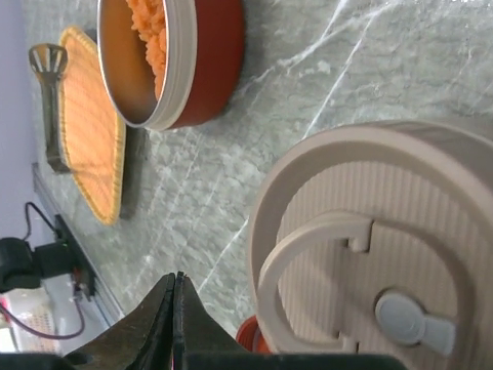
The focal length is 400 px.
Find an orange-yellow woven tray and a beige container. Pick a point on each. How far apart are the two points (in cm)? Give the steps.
Orange-yellow woven tray: at (92, 128), depth ≈ 50.2 cm
Beige container: at (379, 238), depth ≈ 12.7 cm
Offset in the image plane ≈ 22.5 cm
Depth offset = 50.2 - 12.7 = 37.5 cm
Total distance = √(offset in the image plane² + depth offset²) = √(22.5² + 37.5²) = 43.7 cm
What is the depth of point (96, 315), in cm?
70.5
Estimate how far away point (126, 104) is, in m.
0.305
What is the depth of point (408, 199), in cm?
12.1
